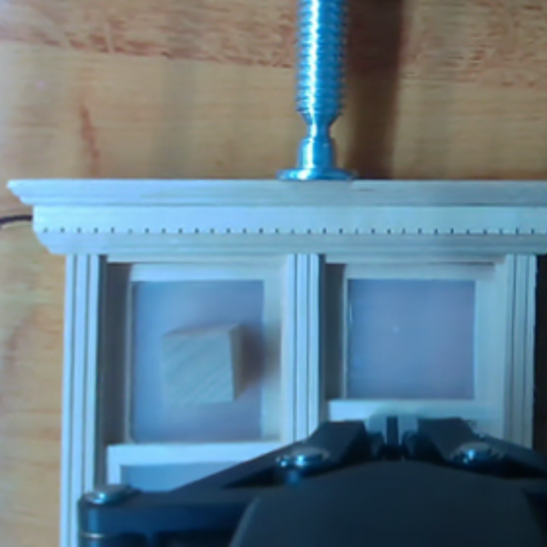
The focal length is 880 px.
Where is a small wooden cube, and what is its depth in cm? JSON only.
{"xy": [202, 362], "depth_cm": 25.1}
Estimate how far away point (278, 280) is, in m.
0.266
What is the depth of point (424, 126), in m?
0.274
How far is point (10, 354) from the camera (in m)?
0.270
